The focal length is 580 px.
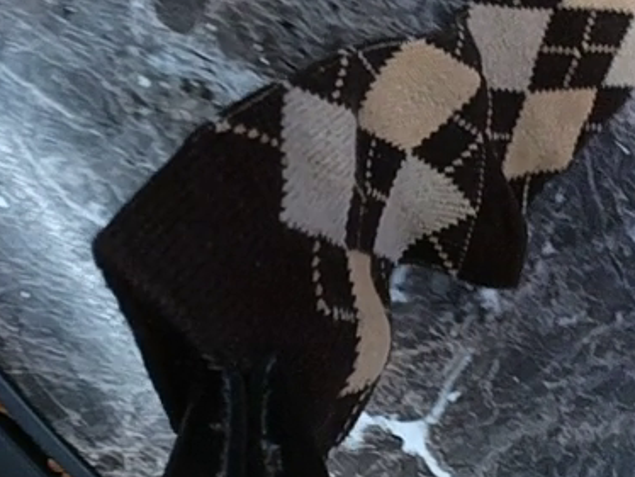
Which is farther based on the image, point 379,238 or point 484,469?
point 484,469

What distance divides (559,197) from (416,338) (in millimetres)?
80

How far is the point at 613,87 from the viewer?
0.682ft

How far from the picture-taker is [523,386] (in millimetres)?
244

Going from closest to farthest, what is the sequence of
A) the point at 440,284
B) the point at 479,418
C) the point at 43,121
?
the point at 43,121
the point at 440,284
the point at 479,418

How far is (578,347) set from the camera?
246 millimetres

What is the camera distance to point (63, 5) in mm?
163

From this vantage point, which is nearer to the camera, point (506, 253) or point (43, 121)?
point (43, 121)

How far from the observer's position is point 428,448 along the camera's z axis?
24.0 centimetres

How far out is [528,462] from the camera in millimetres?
258

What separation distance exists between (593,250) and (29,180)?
0.224m

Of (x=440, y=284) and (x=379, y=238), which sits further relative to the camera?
(x=440, y=284)

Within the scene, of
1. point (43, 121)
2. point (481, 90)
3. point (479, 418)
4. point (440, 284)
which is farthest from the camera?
point (479, 418)

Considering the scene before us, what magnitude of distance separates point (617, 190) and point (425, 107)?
108mm

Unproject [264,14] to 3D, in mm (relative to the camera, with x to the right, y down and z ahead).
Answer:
(-16, -73, 179)

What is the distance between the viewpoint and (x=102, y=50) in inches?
6.69

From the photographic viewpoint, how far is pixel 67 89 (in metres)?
0.171

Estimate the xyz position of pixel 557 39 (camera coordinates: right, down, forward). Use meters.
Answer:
(0.092, -0.071, 0.197)

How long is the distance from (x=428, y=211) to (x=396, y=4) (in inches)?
2.82

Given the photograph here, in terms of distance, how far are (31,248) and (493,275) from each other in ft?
0.539

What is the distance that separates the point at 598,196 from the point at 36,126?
21.9 cm

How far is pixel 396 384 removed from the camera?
0.744 ft

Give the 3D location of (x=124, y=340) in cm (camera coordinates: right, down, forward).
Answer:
(-6.8, 3.7, 19.7)
